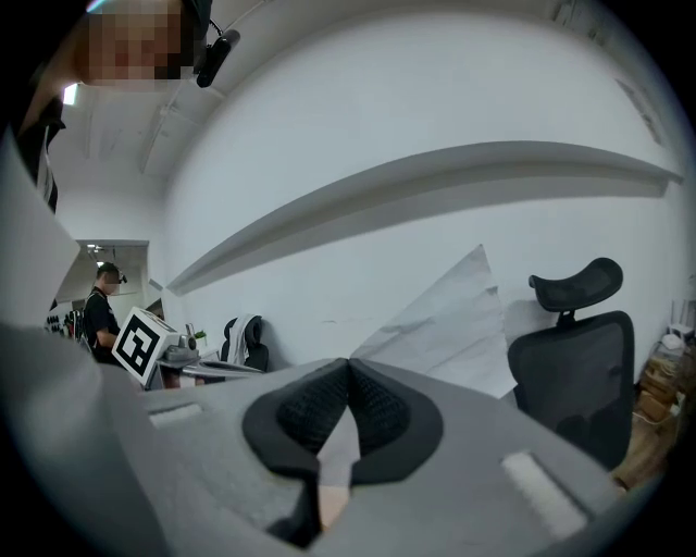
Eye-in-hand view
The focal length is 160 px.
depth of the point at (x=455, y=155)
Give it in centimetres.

41.6 cm

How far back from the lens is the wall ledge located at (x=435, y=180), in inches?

21.8 in

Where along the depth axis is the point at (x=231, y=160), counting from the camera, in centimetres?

77.3 cm

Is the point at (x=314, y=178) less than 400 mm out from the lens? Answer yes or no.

no

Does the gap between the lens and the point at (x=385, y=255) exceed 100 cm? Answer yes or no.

no

